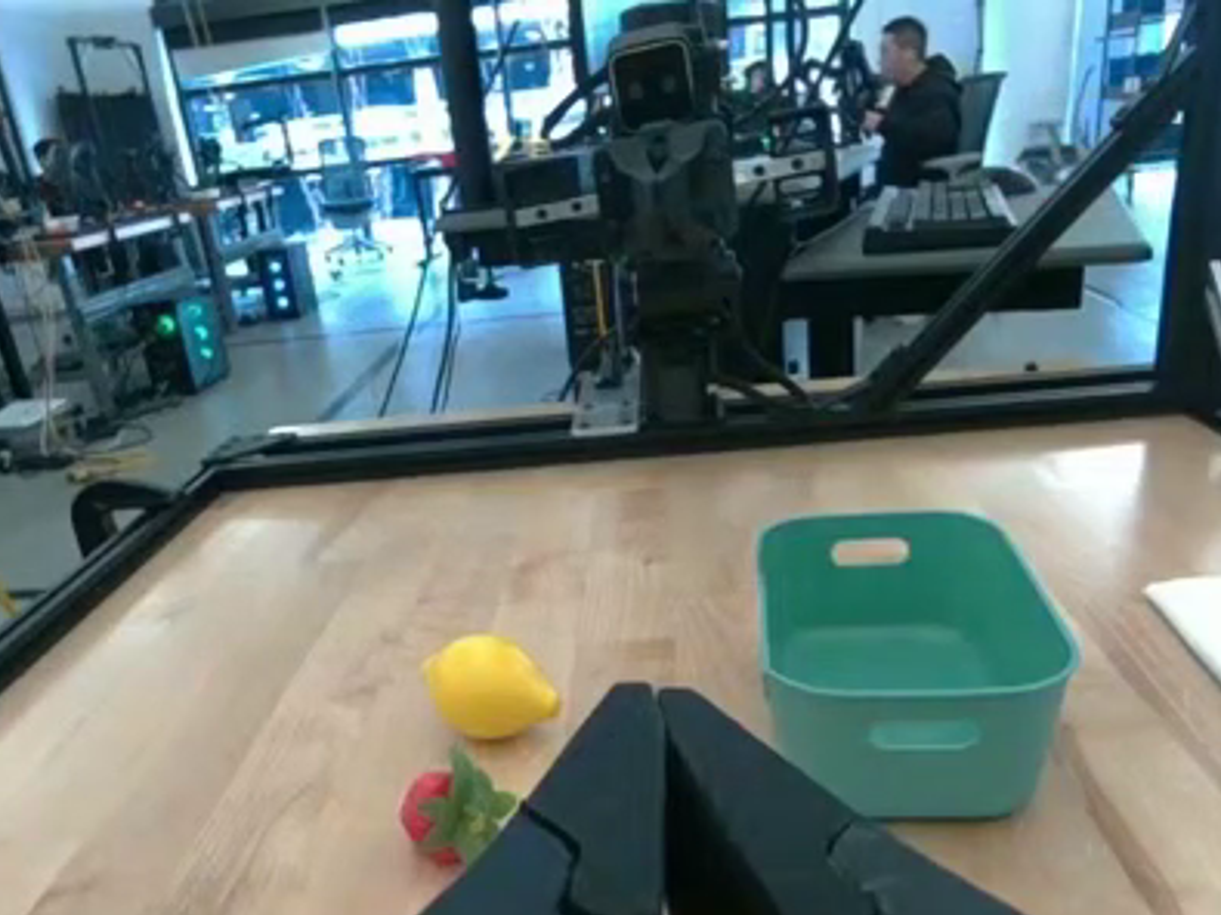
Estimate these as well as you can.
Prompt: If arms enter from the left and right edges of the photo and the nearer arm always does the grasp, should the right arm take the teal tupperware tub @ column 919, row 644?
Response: yes

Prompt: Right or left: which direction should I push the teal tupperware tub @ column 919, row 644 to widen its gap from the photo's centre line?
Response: right

